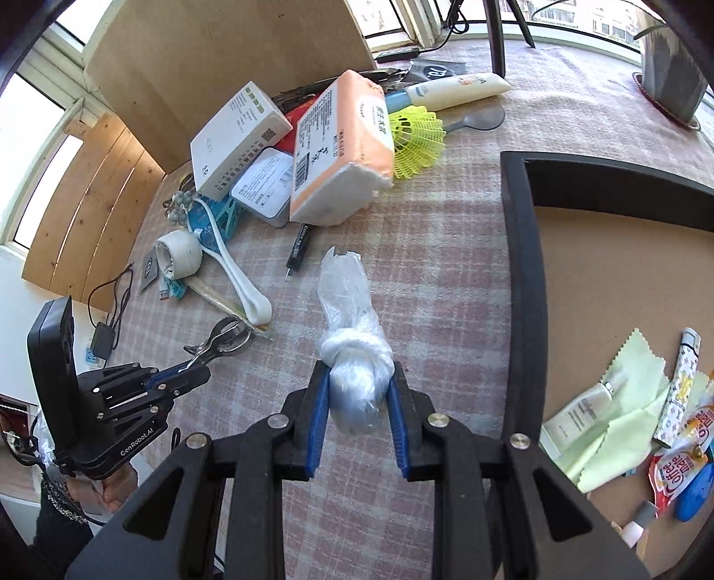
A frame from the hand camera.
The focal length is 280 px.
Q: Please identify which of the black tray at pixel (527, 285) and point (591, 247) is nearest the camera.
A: black tray at pixel (527, 285)
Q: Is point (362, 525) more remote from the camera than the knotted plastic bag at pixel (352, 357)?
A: yes
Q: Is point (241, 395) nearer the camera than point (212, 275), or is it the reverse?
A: point (241, 395)
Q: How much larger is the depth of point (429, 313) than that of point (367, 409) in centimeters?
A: 6.4
